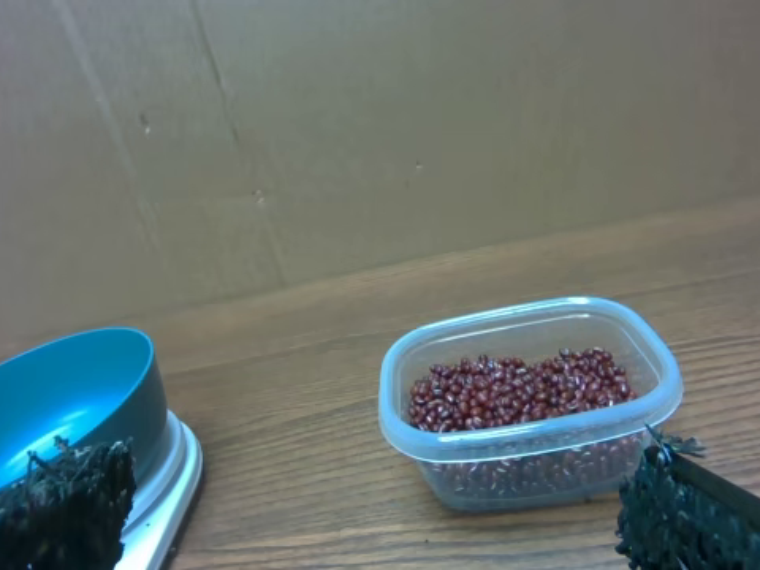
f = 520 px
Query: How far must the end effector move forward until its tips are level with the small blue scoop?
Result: Around 249 mm.
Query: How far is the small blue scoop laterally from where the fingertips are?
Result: Left: 240 mm.
